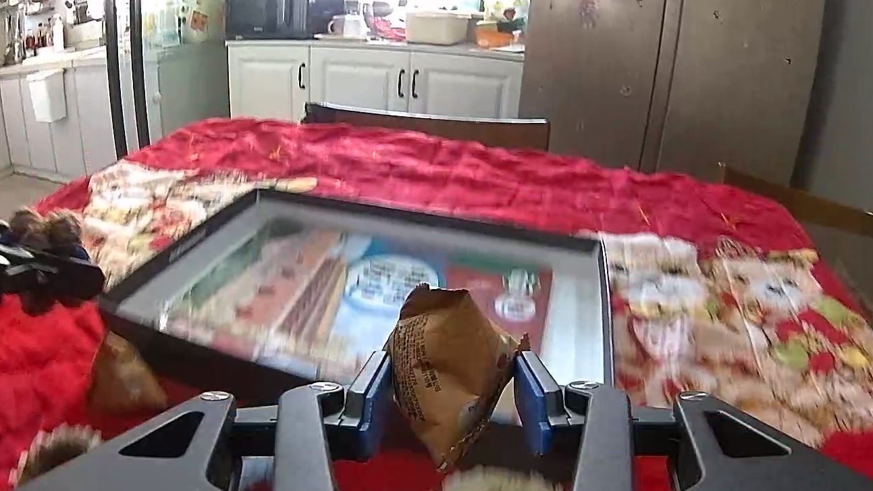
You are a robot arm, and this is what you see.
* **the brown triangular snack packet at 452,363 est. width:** 3.2cm.
